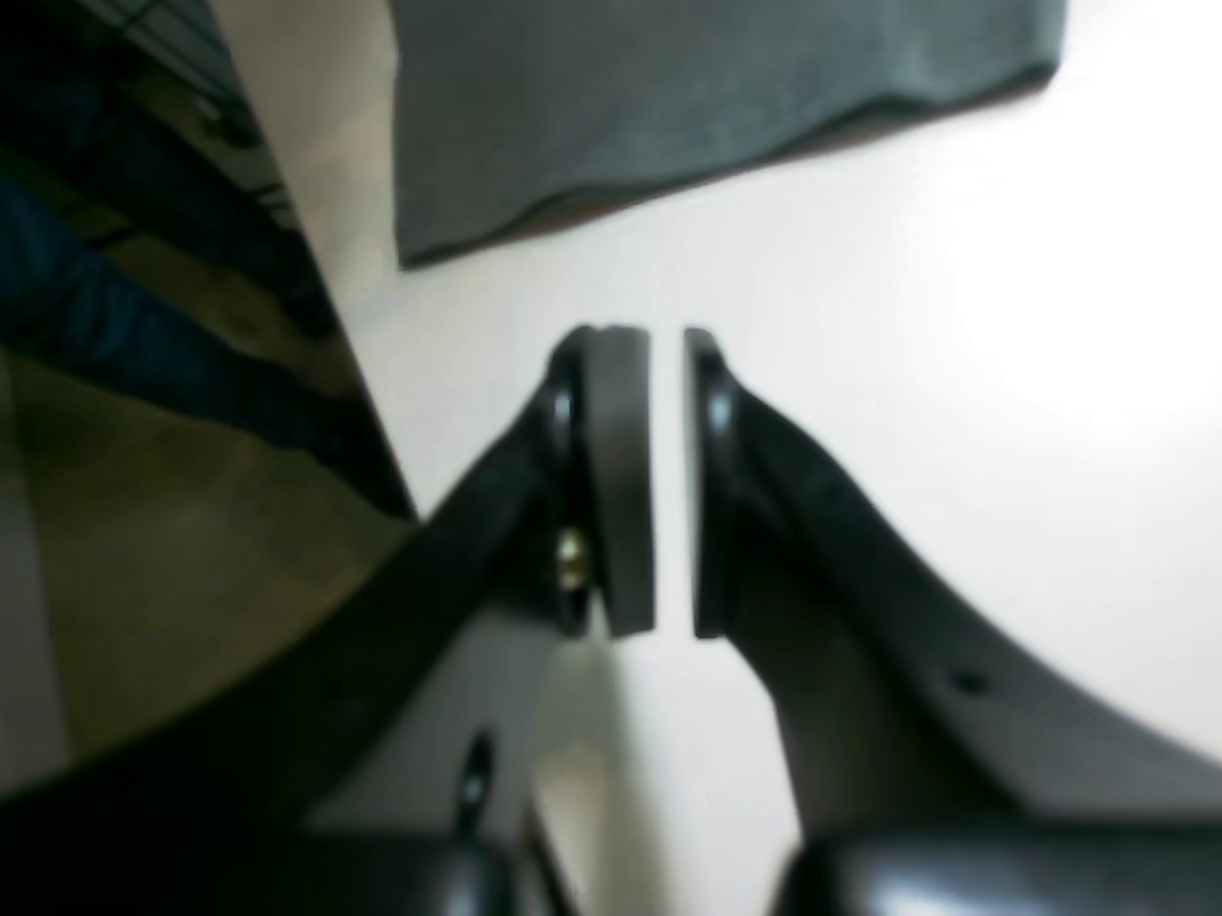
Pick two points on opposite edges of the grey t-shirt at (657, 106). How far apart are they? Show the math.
Physical size ~ 15.7 cm
Edge pixels: (398, 106), (959, 106)
Size in the image = 959 - 398 = 561 px
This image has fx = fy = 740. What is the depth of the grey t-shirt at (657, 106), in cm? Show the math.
Distance = focal length * physical size / size in the image = 740 * 15.7 / 561 = 20.7 cm
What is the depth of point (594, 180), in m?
0.195
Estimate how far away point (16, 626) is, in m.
1.326
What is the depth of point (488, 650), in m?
0.073
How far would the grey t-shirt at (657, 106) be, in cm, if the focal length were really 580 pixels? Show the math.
Distance = focal length * physical size / size in the image = 580 * 15.7 / 561 = 16.2 cm
